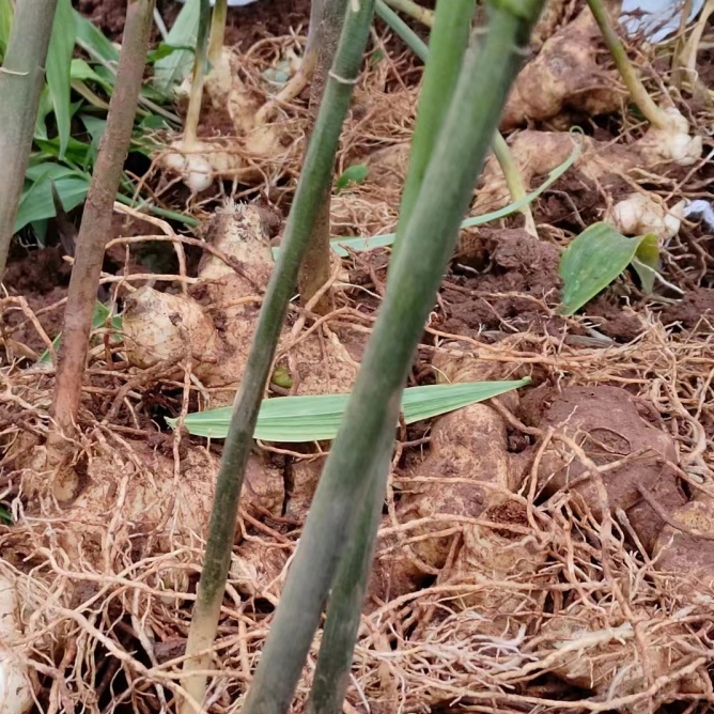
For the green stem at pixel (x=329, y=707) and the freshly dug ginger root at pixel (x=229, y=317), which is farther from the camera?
the freshly dug ginger root
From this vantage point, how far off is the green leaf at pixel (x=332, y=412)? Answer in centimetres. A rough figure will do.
approx. 54 centimetres
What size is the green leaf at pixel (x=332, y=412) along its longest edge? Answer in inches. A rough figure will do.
approx. 6 inches
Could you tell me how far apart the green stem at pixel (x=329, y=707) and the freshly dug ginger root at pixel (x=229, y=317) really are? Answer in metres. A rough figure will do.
approx. 0.25 metres
